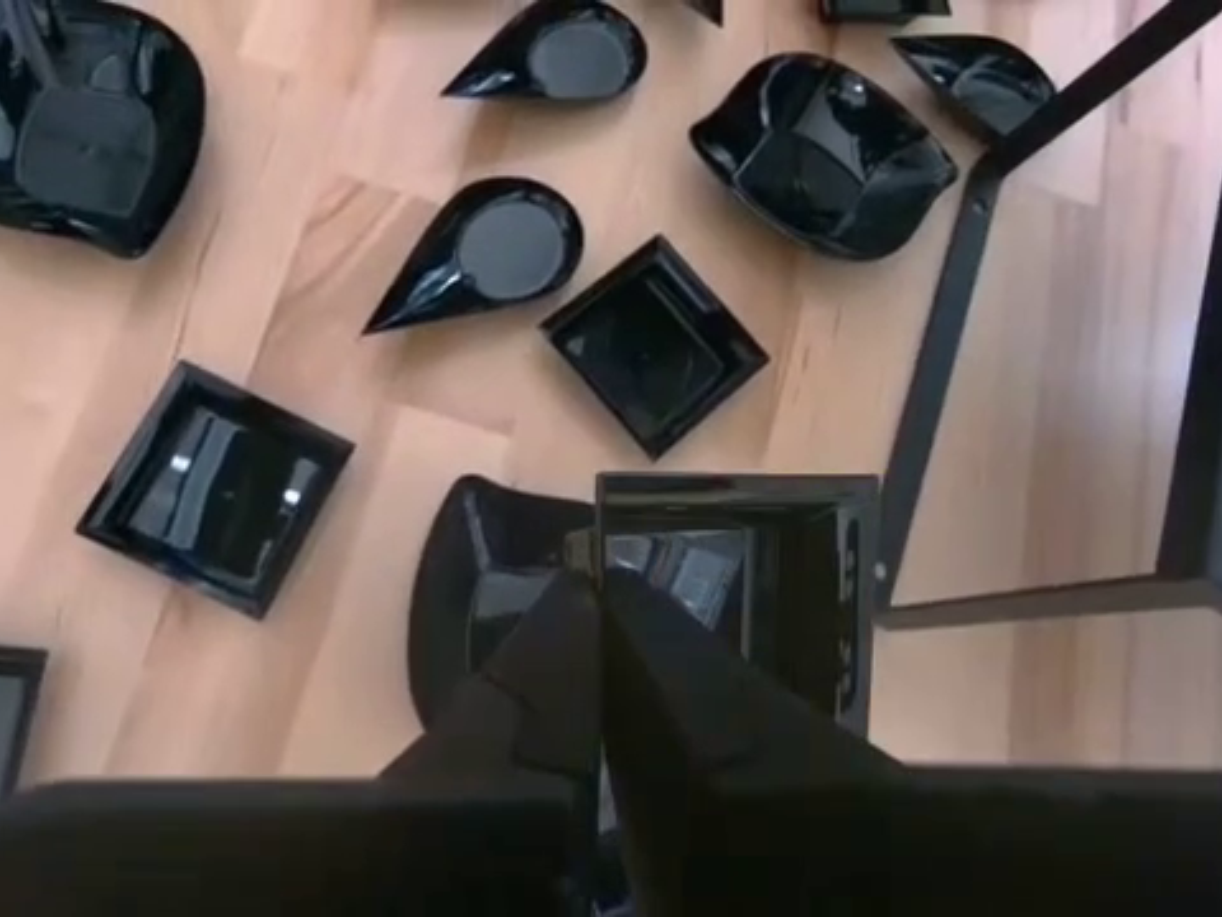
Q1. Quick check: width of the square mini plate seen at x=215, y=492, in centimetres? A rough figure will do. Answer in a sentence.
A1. To fit around the square mini plate seen at x=215, y=492, the fingers should spread 6 centimetres.

